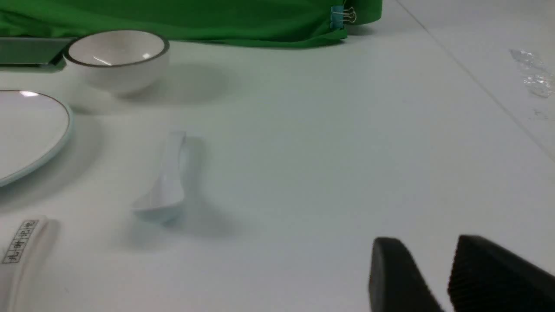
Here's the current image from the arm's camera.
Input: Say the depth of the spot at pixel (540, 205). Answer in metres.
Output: That's 0.343 m.
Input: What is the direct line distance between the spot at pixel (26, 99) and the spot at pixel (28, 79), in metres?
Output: Around 0.096 m.
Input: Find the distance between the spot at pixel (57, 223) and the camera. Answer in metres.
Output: I'd say 0.301 m.
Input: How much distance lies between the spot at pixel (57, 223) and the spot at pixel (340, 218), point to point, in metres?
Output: Around 0.219 m.
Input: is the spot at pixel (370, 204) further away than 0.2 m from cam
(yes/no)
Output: Yes.
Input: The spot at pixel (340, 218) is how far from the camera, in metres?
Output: It's roughly 0.320 m from the lens.
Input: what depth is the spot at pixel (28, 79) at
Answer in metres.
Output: I'd estimate 0.486 m.
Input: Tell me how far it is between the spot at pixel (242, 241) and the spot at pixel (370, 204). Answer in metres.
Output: My estimate is 0.114 m.
